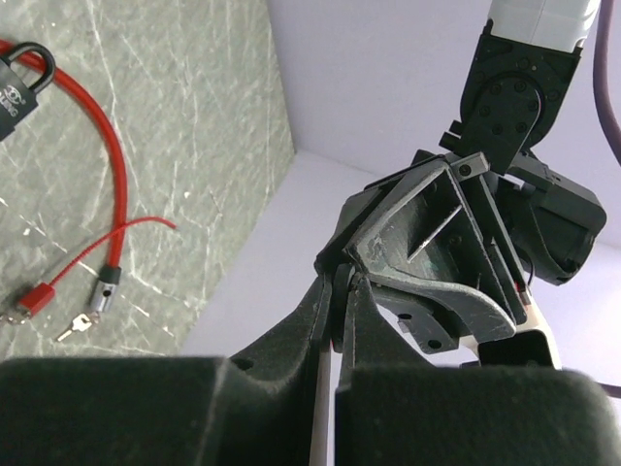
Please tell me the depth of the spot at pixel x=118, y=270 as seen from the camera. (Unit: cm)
About 59.2 cm.
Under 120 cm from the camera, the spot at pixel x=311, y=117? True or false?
True.
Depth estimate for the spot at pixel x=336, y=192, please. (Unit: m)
About 1.025 m.
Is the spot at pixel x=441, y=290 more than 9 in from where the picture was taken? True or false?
False.
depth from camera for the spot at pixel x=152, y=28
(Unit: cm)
About 52.8 cm.
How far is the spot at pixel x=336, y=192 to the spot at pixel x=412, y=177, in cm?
About 84.1 cm.
